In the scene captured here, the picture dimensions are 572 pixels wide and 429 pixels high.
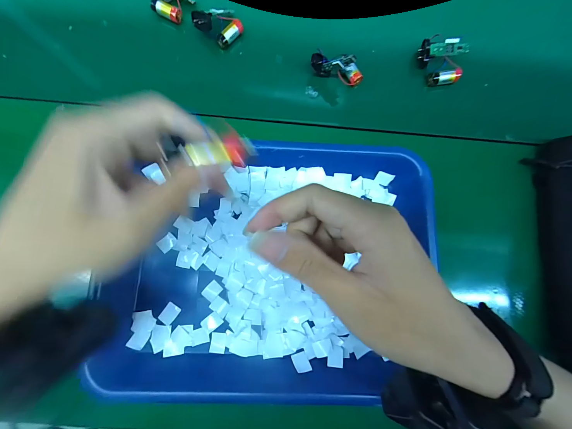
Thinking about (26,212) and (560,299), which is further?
(560,299)

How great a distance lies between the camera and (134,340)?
0.836ft

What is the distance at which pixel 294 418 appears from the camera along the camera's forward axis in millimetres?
261

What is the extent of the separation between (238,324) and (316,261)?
0.585 ft

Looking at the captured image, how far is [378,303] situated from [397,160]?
8.37 inches

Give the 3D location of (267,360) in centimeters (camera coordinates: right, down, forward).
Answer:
(-1.9, 14.8, 25.7)

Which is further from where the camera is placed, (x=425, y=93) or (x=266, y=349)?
(x=425, y=93)

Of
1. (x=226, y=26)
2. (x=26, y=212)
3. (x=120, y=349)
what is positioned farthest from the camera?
(x=226, y=26)

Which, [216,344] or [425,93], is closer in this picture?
[216,344]

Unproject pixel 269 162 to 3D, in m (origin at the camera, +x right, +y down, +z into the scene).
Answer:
(-0.018, -0.057, 0.279)

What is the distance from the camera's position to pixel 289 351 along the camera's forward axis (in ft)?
0.85

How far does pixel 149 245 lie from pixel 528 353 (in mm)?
224

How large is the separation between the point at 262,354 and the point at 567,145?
1.373ft

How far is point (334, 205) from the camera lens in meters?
0.13

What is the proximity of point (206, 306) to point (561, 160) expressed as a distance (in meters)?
0.42

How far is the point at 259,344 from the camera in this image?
0.853 ft

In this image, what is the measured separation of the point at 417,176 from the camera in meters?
0.28

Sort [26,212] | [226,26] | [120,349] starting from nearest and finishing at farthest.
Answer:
[26,212], [120,349], [226,26]

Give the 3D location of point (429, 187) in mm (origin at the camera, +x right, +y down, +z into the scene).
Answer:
(152, -28, 268)

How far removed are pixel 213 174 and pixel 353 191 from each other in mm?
194

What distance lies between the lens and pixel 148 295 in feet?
0.88

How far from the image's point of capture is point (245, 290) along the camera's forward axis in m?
0.27

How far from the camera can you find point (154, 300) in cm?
26.9
